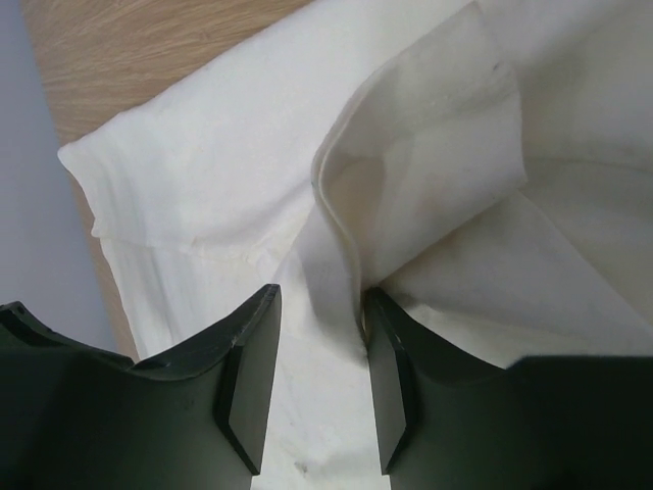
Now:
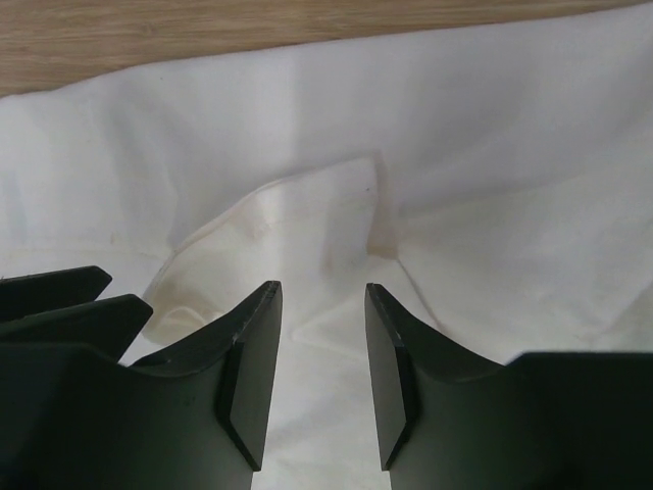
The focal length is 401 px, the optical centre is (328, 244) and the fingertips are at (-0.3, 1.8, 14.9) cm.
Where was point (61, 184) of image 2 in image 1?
[158, 190]
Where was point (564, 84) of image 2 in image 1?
out of view
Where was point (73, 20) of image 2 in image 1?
[154, 36]
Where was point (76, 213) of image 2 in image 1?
[169, 218]
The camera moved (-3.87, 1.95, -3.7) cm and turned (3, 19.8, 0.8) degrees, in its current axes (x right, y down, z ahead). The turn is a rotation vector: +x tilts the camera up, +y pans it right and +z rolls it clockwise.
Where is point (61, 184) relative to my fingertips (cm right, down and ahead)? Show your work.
Match in image 1: (158, 190)
Lens distortion: small
Without the rotation = (158, 190) rotated by (-3, -19.8, -0.8) degrees = (-42, 205)
Shift in x = -42 − 61 = -103 px
Pixels from centre = -42 − 328 = -370 px
Depth = (focal length × move right − pixels from centre × move ahead) / shift = (401 × (-3.87) − (-370) × (-3.7)) / (-103) = (-1551.87 − 1369) / (-103) = -2920.87 / (-103) = 28.4 cm
Right of the camera ≈ -19.2 cm
Down from the camera ≈ -4.3 cm
From the fingertips = (right, down, depth) − fingertips = (-19.2, -4.3, 28.4) − (-0.3, 1.8, 14.9) = (-18.9, -6.1, 13.5) cm
Between the fingers? no
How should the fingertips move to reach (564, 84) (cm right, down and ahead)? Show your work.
Match in image 1: out of view, so can't triangulate
Depth ≈ 14.1 cm
Right of the camera = (x − centre x) × depth / focal length = (564 − 328) × 14.1 / 401 = 8.3 cm
Down from the camera = (y − centre y) × depth / focal length = (84 − 244) × 14.1 / 401 = -5.6 cm
From the fingertips = (right, down, depth) − fingertips = (8.3, -5.6, 14.1) − (-0.3, 1.8, 14.9) = (8.6, -7.4, -0.8) cm
Between the fingers? no
